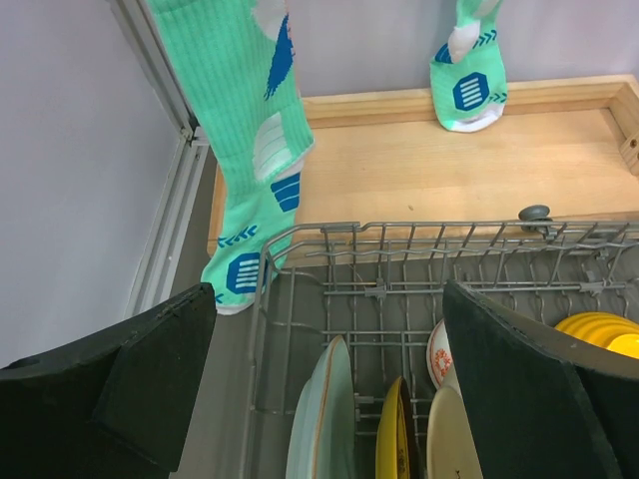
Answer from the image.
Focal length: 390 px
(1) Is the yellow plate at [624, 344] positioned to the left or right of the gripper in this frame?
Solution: Right
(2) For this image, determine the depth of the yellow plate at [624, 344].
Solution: 348 mm
